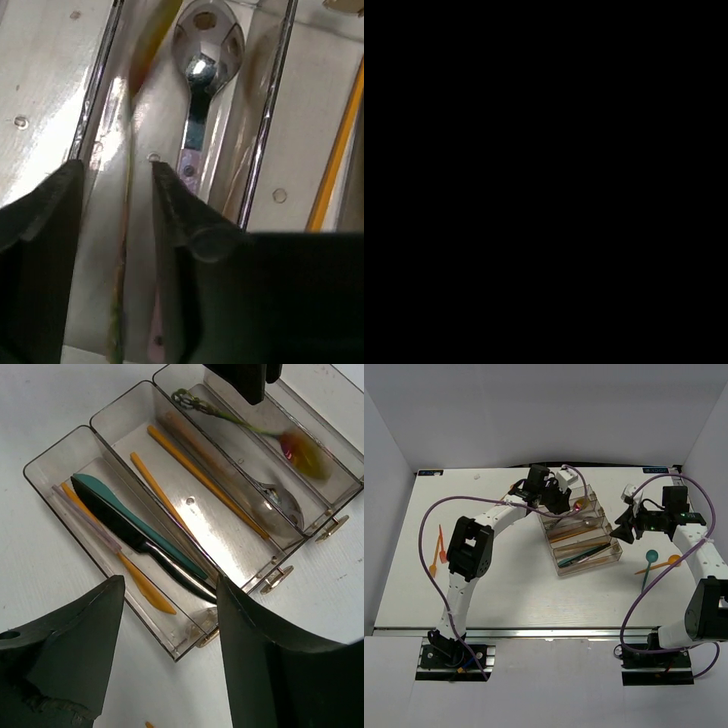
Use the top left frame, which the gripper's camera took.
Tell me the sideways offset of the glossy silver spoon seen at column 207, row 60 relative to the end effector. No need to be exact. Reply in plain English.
In the left-right direction, the glossy silver spoon seen at column 207, row 60 is displaced from the claw by 0.05 m to the right.
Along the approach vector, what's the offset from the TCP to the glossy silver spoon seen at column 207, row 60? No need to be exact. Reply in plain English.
Projected onto the approach axis, the distance from the fingertips to the glossy silver spoon seen at column 207, row 60 comes to 0.09 m.
